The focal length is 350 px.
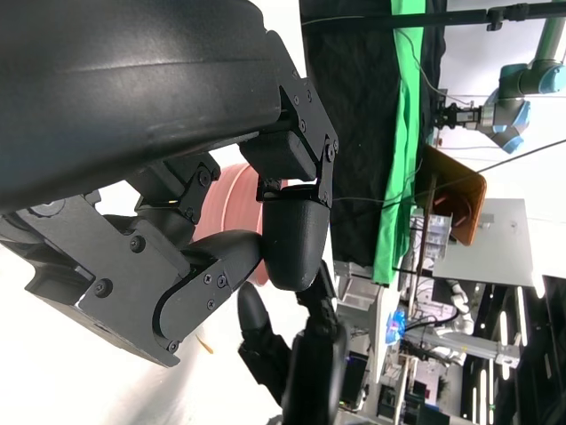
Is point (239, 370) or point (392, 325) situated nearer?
point (239, 370)

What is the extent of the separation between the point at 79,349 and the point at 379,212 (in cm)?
91.3

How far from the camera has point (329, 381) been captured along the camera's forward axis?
0.248 metres

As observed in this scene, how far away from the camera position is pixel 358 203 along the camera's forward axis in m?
1.054

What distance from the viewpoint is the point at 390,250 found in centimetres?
110.2

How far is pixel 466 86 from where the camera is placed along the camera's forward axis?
191.2cm

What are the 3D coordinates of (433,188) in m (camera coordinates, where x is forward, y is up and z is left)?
(1.127, 0.079, -0.484)

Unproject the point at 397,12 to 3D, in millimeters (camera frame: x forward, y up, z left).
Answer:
(757, 436, -249)

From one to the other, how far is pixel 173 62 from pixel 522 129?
5.434ft

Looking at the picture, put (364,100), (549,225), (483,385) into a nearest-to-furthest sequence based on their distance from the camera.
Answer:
(364,100)
(549,225)
(483,385)

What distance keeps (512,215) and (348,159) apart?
3.545 feet

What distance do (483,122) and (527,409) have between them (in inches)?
169.47

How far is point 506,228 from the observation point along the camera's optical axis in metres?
1.561

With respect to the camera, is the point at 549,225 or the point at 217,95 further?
the point at 549,225

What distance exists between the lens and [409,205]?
1161 mm

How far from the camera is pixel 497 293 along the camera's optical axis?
4.711 m

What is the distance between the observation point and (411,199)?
46.19 inches

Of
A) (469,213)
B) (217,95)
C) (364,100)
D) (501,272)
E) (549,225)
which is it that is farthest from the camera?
(549,225)

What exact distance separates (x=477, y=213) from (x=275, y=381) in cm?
103.2

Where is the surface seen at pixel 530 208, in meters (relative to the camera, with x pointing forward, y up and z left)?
(2.136, 0.024, -1.525)

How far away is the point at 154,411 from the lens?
0.327 meters

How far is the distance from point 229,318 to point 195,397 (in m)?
0.093
